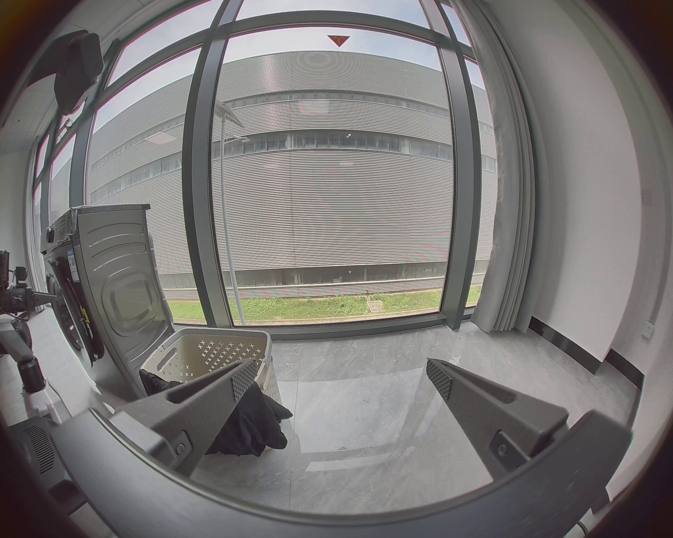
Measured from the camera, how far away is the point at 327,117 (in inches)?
30.36

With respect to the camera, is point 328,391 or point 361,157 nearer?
point 328,391

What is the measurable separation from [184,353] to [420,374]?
98.7 cm

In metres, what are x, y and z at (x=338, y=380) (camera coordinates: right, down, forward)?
(0.008, 0.504, 0.746)

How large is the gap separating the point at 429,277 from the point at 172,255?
1621 millimetres

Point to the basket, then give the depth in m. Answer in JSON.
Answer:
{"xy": [211, 347], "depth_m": 0.544}

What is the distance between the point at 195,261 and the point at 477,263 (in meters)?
1.663

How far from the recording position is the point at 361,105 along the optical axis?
2.504 ft

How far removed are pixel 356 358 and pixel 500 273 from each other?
37.67 inches

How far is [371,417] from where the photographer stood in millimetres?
556

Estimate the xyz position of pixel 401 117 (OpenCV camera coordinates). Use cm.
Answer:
(36.0, -84.8, 80.0)

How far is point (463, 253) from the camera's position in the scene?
930 mm

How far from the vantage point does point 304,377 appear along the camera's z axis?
755mm

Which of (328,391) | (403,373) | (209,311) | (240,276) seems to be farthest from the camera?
(240,276)

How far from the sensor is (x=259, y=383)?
375mm

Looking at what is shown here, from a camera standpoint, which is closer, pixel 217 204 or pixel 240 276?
pixel 217 204

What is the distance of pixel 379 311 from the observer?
113.1 centimetres

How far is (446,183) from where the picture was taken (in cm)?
93.6
